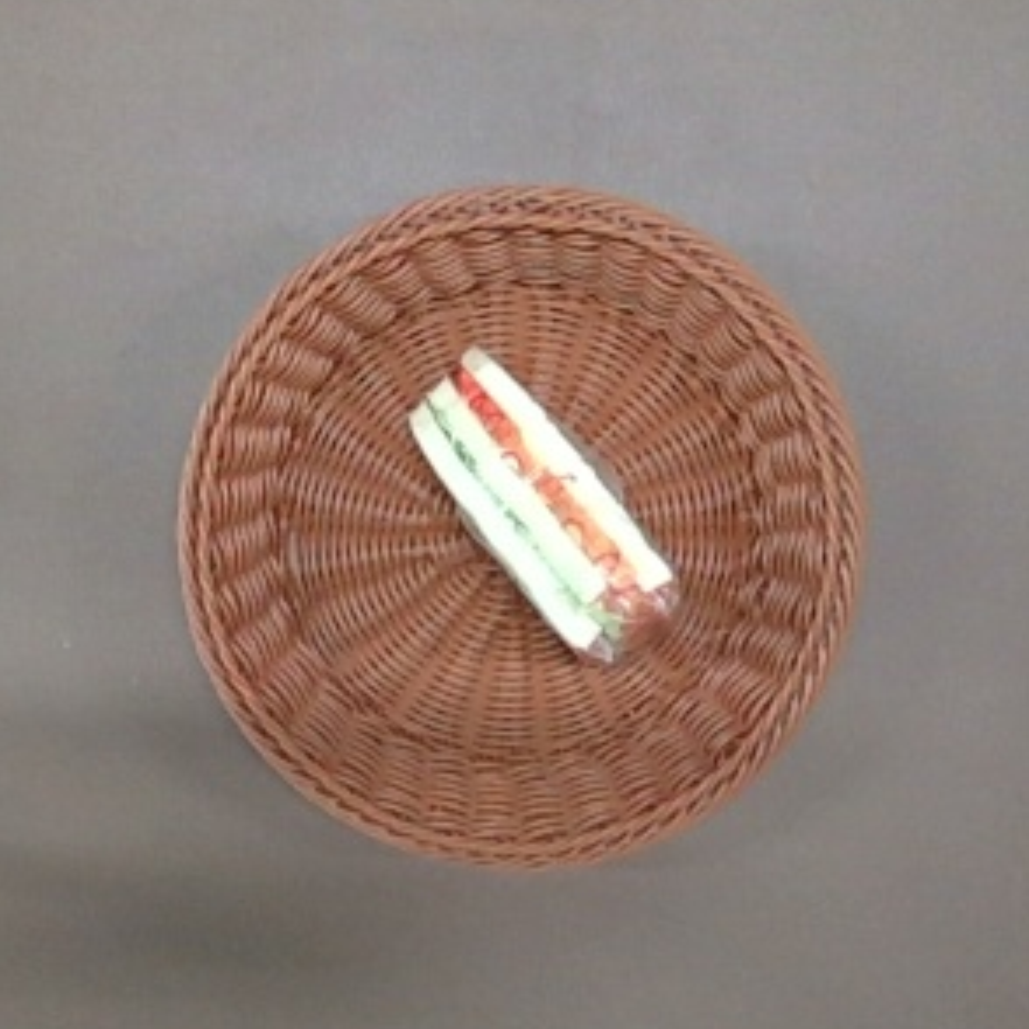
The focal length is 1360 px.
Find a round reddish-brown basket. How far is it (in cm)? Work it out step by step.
Pixel: (376, 652)
Edge pixels: (192, 459), (851, 591)
Size in pixels = √((851 - 192)² + (591 - 459)²) = 672 px
True size ≈ 28.8 cm
Distance = focal length × true size / size in pixels = 1360 × 28.8 / 672 = 58.3 cm
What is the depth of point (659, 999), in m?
0.676
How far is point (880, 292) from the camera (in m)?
0.614
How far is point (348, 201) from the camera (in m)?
0.614
